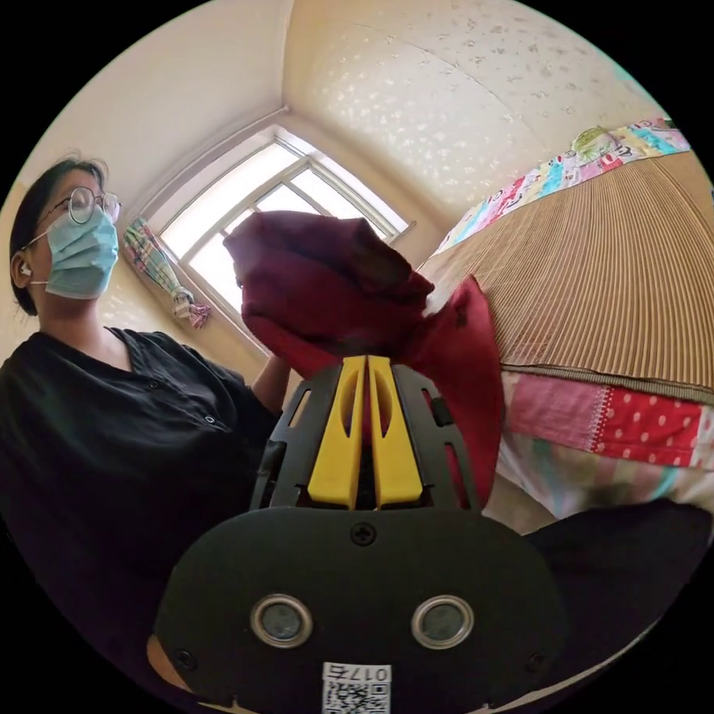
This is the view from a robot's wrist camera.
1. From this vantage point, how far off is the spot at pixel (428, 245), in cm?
198.1 centimeters
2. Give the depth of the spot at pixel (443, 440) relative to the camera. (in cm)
7.2 centimeters
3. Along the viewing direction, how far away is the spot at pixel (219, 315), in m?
1.781 meters
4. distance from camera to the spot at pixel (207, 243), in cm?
187.6 centimeters
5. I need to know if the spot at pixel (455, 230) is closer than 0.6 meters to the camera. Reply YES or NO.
NO
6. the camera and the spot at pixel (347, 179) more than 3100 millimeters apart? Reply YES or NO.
NO
